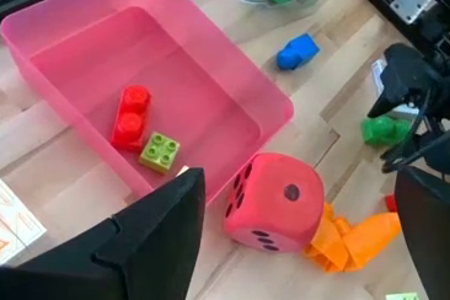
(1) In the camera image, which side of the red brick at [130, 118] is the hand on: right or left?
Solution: Right
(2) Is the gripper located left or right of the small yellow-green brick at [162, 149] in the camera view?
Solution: Right
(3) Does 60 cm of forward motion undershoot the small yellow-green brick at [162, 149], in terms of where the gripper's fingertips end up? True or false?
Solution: False
